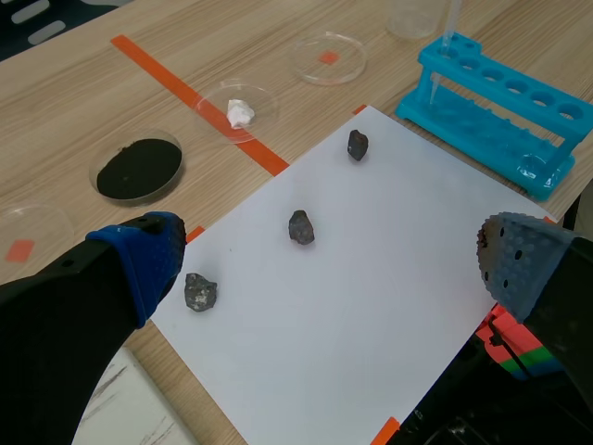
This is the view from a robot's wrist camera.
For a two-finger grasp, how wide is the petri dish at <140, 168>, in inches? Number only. 3.6
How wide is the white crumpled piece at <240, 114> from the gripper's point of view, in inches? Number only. 1.0
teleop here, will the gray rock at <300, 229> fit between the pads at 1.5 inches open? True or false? true
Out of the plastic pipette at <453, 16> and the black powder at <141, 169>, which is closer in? plastic pipette
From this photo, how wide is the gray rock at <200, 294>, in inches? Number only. 0.9
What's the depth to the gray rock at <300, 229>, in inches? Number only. 11.6
